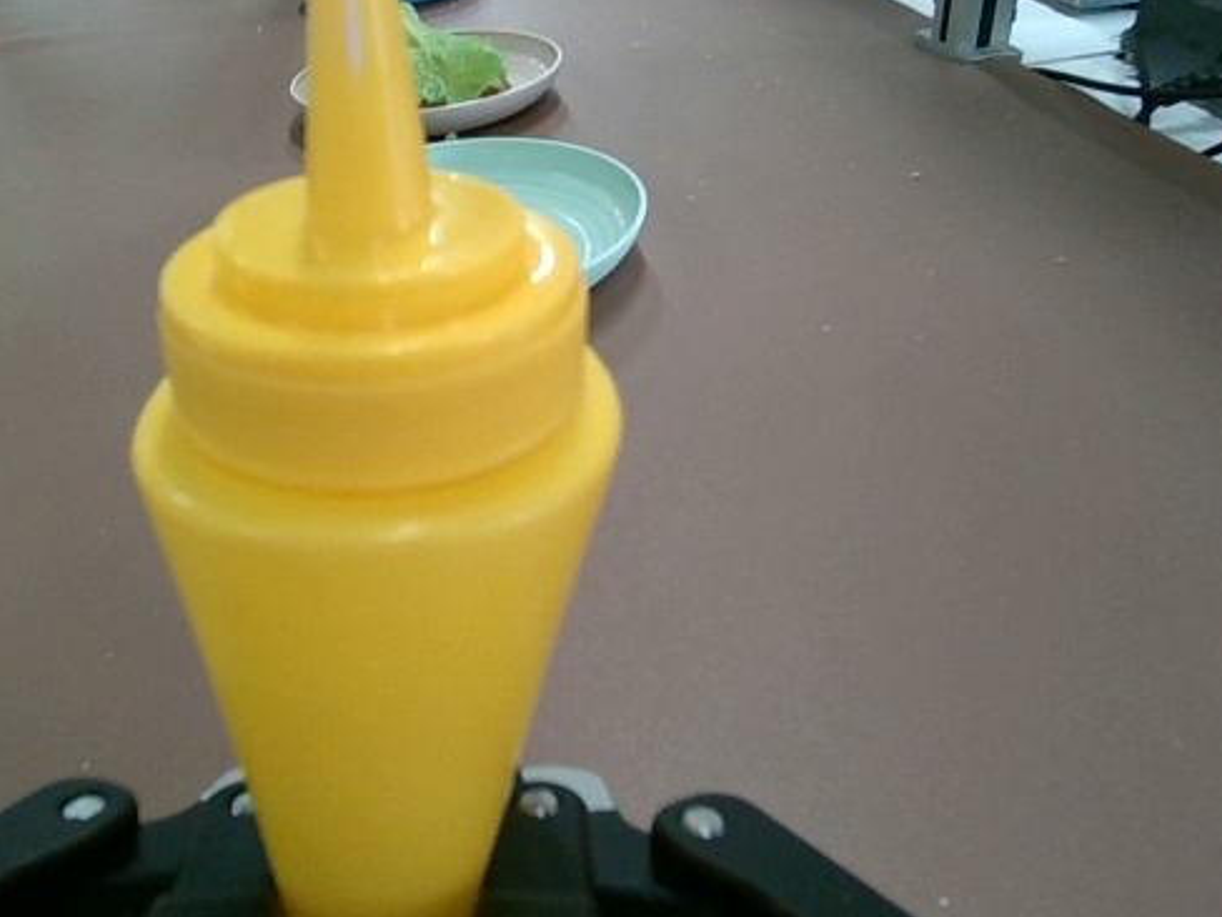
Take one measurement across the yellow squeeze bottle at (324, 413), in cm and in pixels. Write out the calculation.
Real size ≈ 3.5 cm
Edge pixels: (169, 368), (601, 495)
Size in the image = √((601 - 169)² + (495 - 368)²) = 450 px
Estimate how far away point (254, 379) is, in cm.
6.7
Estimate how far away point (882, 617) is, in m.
0.284
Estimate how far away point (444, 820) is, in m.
0.092
